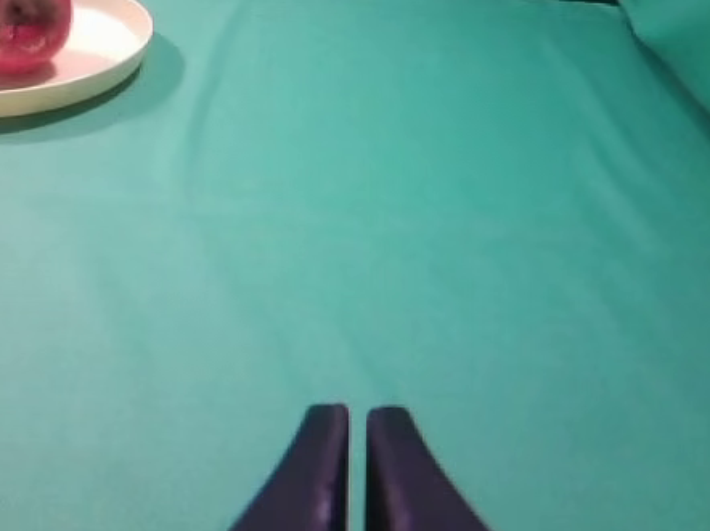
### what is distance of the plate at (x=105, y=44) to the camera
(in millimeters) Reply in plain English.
The z-distance from the camera to the plate at (x=105, y=44) is 557 mm.

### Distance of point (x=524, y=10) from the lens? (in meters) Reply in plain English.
Looking through the camera, point (x=524, y=10) is about 0.694 m away.

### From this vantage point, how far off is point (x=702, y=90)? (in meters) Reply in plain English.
Point (x=702, y=90) sits 0.571 m from the camera.

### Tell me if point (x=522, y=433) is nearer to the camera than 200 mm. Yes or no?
no

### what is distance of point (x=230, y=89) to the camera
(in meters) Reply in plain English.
Measured from the camera, point (x=230, y=89) is 0.527 m away.

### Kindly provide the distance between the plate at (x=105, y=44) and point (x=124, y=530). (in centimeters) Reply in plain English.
The real-world distance between the plate at (x=105, y=44) and point (x=124, y=530) is approximately 35.1 cm.

